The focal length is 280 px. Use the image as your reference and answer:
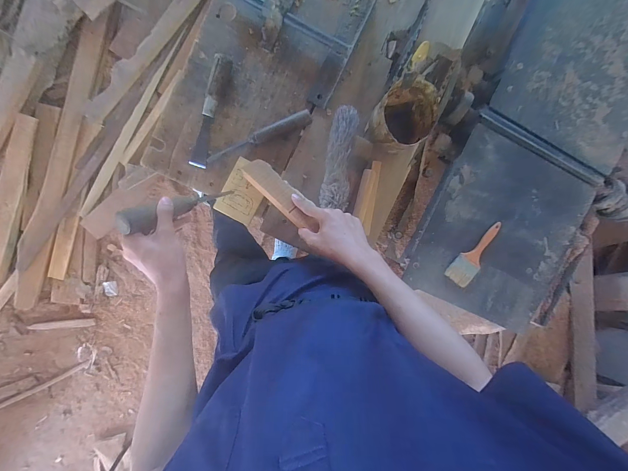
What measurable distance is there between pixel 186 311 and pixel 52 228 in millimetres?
1397

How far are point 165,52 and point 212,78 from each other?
102.4cm

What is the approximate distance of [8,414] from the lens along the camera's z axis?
1.487 m

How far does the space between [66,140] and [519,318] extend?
190.0 centimetres

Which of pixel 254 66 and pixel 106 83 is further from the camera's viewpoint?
pixel 106 83

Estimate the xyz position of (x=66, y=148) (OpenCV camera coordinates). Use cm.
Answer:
(-114.0, -40.0, 130.7)

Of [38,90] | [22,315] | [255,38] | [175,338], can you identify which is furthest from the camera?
[22,315]

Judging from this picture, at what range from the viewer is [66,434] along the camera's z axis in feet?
5.009

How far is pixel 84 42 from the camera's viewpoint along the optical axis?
4.161 feet

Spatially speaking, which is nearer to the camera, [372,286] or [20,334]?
[372,286]

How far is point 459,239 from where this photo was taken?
2.415 ft

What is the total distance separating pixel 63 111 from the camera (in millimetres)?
1297

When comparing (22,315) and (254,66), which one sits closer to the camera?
(254,66)

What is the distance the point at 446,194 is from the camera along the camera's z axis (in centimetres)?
73.1

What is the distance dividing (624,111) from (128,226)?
117.3 cm

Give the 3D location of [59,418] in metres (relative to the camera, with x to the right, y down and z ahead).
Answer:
(-1.370, 0.988, 1.531)

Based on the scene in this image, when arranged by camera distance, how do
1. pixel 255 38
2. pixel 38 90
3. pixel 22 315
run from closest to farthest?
pixel 255 38 < pixel 38 90 < pixel 22 315

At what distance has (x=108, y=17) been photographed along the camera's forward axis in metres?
1.257

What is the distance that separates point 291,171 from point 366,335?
1.331 ft

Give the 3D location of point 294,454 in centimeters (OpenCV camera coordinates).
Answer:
(-1.4, 15.8, 20.5)

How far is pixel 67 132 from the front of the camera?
51.15 inches

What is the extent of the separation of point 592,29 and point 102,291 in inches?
81.93

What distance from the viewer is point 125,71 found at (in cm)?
125.9
